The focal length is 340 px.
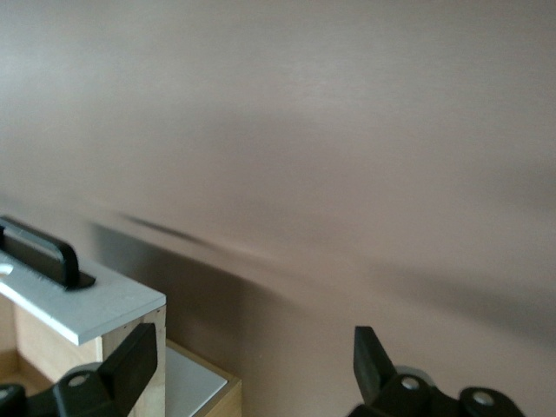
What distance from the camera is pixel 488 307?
0.254 m

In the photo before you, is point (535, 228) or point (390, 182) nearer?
point (535, 228)

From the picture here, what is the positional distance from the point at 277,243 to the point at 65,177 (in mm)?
421

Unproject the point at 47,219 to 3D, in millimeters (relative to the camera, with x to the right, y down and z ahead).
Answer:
(-437, 18, 626)

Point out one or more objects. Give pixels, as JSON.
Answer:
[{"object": "handle", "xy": [40, 250]}]

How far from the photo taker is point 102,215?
519mm

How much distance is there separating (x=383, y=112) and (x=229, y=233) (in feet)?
0.684

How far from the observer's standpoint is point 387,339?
11.99 inches

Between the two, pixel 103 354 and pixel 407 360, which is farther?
pixel 407 360

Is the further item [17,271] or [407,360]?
[17,271]

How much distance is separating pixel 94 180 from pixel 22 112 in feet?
0.748

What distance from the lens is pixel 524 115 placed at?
217 mm

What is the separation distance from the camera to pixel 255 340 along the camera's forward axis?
39.8 centimetres

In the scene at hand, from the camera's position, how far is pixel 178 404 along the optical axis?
15.22 inches

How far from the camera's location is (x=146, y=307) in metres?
0.289

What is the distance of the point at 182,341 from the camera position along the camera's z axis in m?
0.476

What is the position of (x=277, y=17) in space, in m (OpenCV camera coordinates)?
(-0.002, -0.170, 0.295)

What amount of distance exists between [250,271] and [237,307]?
0.187ft
